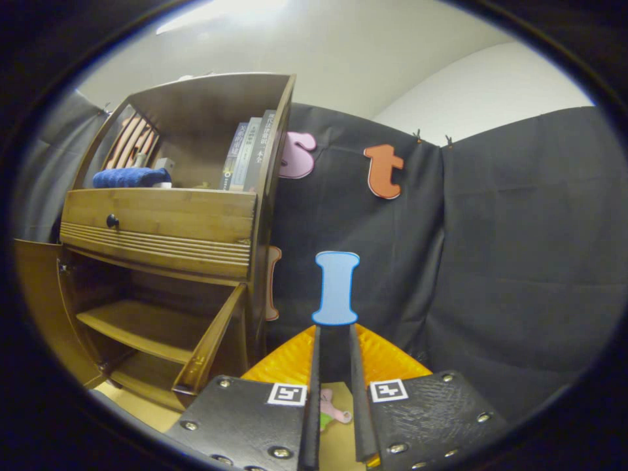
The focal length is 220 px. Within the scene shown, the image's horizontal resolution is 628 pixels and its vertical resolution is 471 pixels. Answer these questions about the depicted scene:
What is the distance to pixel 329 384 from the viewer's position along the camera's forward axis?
2.139 feet

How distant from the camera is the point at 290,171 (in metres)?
0.709

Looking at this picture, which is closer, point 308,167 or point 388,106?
point 308,167

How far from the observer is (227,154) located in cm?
65.7

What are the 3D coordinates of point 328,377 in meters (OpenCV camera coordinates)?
(0.044, 0.643, 0.650)

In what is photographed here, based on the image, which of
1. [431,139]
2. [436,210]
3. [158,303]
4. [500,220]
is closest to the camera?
[500,220]

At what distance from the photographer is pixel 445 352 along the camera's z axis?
0.568m

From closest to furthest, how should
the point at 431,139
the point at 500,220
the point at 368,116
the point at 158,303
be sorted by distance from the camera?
the point at 500,220 < the point at 158,303 < the point at 431,139 < the point at 368,116

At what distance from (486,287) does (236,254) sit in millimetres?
747

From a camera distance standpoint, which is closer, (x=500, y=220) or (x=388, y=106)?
(x=500, y=220)

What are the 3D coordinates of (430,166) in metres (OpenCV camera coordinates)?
(0.550, -0.380, 0.833)

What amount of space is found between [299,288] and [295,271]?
69 mm

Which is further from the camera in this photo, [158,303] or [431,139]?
[431,139]

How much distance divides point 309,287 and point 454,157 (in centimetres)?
91.6

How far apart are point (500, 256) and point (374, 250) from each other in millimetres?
465

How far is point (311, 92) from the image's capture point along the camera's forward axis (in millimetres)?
1624

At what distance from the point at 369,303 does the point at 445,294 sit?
0.319 metres

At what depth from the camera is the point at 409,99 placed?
128.1cm

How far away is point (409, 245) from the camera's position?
2.470 ft

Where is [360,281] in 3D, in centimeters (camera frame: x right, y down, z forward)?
(16.5, 18.5, 70.7)

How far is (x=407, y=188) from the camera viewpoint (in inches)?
31.34

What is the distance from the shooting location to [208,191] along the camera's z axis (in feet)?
0.983

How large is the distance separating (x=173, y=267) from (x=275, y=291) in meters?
0.421
